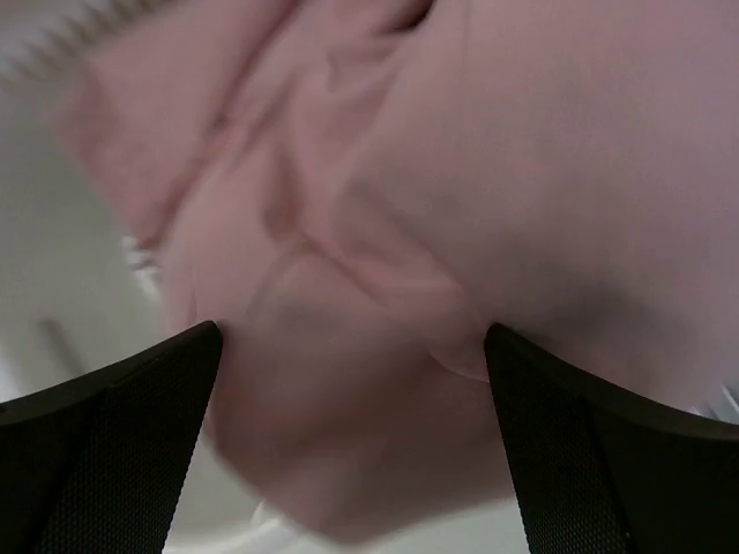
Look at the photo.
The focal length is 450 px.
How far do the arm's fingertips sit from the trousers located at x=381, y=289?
0.8 inches from the fingertips.
